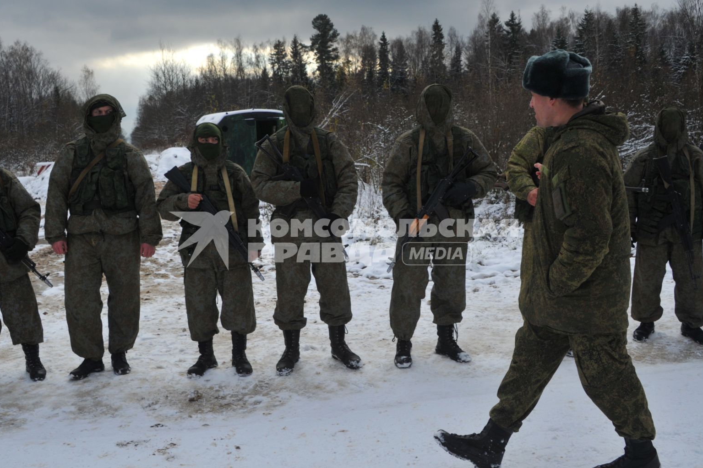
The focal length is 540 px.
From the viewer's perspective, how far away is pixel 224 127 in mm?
13759

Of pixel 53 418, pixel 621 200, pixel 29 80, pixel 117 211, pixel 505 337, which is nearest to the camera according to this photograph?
pixel 621 200

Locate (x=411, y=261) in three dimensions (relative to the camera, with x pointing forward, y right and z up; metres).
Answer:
(4.22, 0.47, -0.21)

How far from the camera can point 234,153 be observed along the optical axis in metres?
13.8

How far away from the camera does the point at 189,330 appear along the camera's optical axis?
4.23 meters

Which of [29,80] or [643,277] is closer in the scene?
[643,277]

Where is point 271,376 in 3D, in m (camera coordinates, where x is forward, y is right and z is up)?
(4.06, -0.60, -1.07)

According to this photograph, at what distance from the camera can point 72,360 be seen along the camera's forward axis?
4433 millimetres

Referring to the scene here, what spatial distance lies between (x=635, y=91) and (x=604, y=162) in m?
12.2

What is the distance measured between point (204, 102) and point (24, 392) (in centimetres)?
4982

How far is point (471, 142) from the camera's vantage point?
432 cm

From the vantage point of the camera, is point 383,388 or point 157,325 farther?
point 157,325

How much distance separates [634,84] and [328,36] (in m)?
33.9

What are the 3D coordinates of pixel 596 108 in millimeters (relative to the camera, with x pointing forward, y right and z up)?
(2350, 1047, 538)

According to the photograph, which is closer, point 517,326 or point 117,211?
point 117,211

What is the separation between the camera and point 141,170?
13.4 feet

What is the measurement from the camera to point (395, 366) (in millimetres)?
4196

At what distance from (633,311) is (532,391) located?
8.71 ft

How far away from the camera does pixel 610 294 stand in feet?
7.70

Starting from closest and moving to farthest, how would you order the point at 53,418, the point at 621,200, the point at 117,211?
the point at 621,200
the point at 53,418
the point at 117,211

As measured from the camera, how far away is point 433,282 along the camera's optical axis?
14.4 feet

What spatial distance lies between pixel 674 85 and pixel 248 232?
43.7 feet

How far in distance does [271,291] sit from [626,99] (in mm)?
10081
